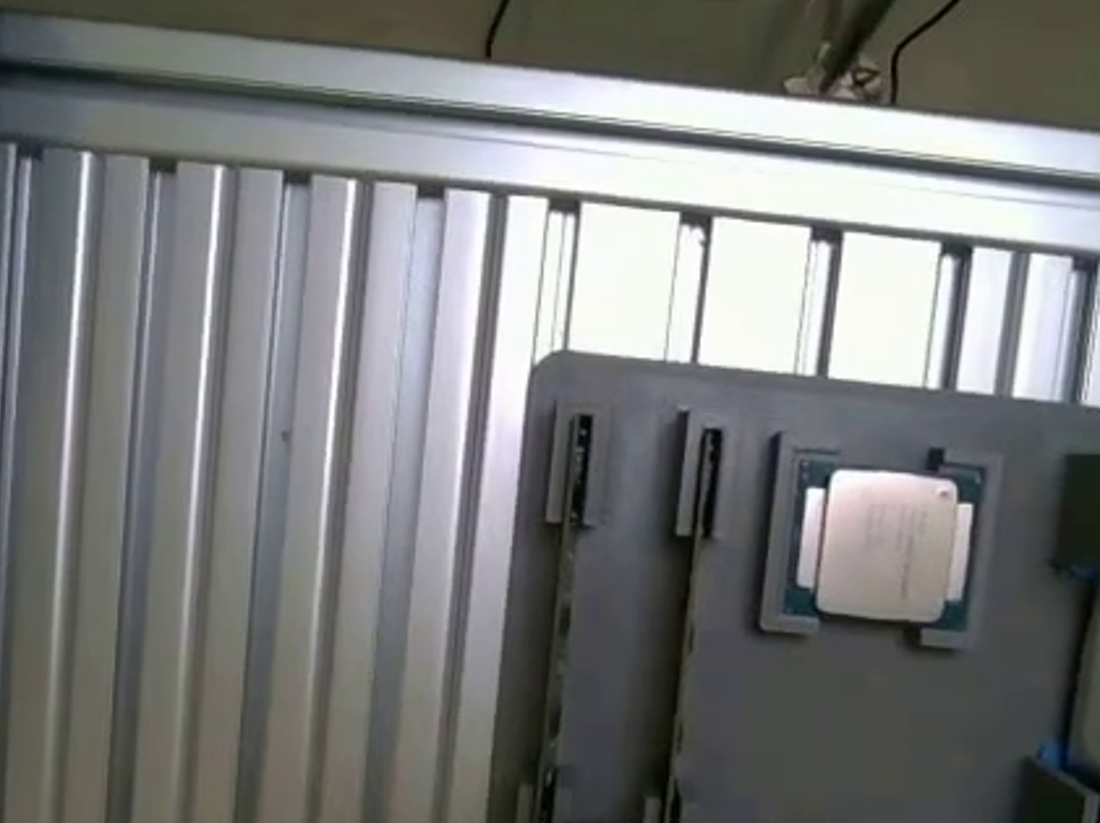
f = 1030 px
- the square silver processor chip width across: 0.042 m
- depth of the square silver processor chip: 0.293 m
